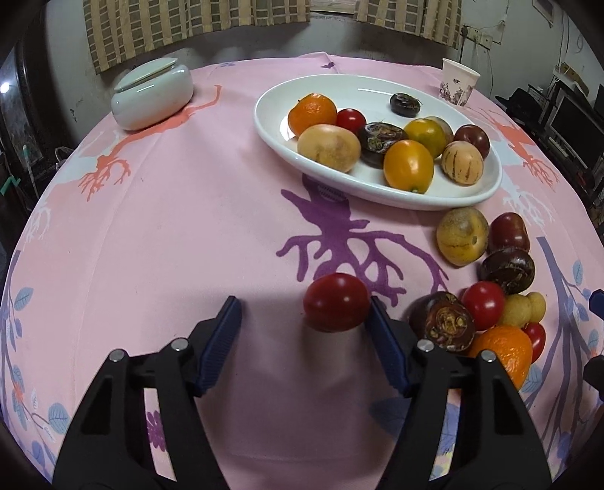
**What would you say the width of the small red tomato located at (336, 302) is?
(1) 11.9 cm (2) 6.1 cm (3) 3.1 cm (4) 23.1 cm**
3

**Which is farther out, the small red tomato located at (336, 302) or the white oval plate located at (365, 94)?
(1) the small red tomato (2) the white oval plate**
2

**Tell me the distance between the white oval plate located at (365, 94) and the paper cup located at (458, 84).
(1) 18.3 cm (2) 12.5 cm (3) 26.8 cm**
1

